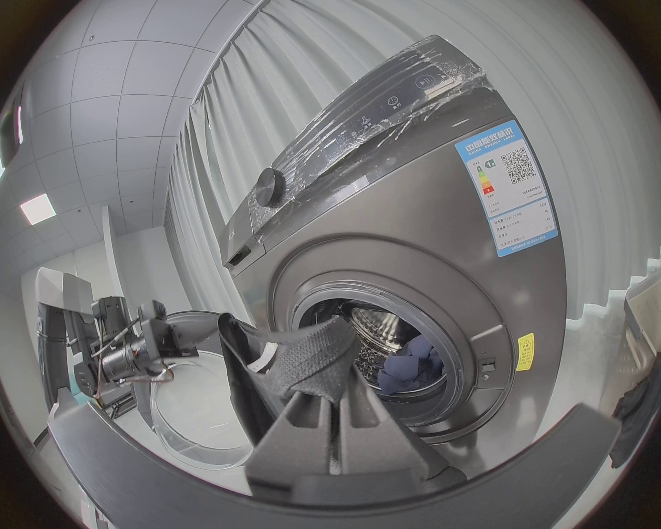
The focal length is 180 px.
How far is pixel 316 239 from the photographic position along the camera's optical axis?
0.794 ft

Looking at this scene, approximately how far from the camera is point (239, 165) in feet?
3.54

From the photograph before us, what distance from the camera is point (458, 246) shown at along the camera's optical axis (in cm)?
14.8

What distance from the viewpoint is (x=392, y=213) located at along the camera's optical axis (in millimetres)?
174

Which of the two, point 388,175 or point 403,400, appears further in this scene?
point 403,400

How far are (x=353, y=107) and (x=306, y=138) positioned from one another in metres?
0.07

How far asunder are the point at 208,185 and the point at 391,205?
1.75m

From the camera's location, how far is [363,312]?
2.051 ft

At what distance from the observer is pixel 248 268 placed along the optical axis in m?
0.37

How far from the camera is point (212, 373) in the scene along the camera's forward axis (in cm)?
30.8

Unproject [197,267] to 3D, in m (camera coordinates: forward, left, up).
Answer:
(1.800, 1.568, -0.038)

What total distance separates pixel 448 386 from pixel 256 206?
409 millimetres

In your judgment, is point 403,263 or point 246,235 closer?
point 403,263

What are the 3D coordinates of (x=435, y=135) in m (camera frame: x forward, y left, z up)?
(0.126, -0.094, 0.116)

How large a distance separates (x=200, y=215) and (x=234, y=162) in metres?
0.67

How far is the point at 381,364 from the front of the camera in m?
0.52

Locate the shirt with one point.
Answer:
[303, 359]

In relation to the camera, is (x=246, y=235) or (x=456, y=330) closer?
(x=456, y=330)
